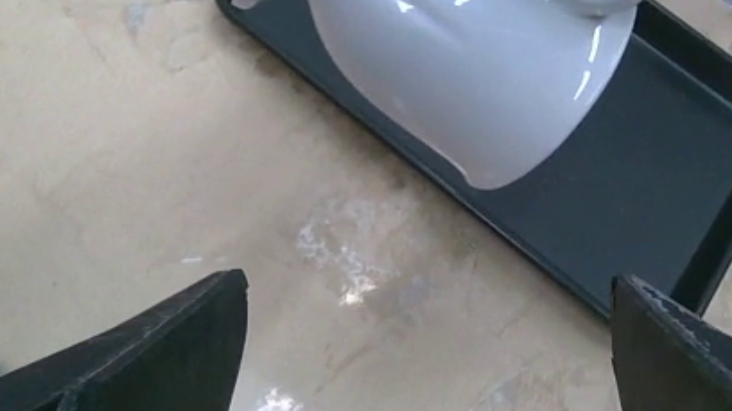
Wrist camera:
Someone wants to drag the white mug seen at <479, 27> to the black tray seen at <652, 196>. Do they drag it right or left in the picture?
Right.
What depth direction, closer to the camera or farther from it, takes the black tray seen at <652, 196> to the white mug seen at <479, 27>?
Closer.
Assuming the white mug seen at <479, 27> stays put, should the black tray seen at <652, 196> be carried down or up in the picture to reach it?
Up.
